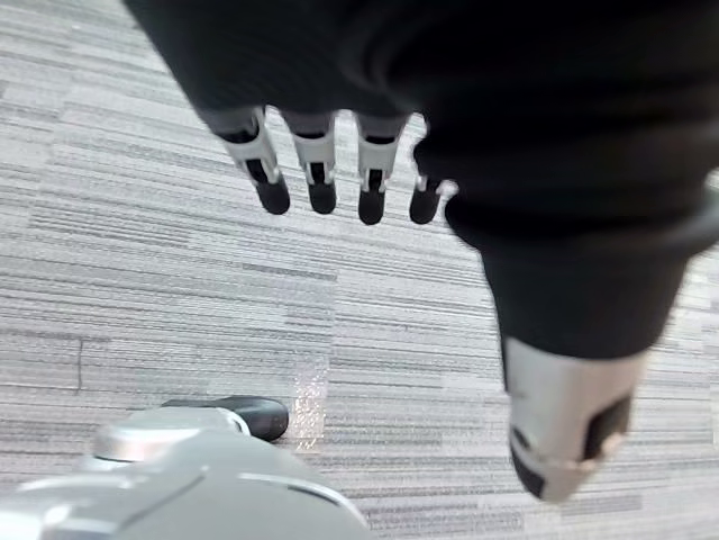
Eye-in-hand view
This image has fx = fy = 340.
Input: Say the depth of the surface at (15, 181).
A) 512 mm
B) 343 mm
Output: A
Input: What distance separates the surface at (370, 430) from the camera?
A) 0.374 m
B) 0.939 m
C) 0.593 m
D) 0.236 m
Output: C
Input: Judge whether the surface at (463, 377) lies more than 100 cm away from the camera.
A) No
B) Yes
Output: A
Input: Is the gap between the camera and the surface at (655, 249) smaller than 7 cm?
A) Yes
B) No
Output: A
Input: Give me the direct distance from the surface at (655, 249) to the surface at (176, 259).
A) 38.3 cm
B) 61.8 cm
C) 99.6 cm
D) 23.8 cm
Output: B
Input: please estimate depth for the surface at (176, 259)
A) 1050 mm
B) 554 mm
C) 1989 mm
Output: B
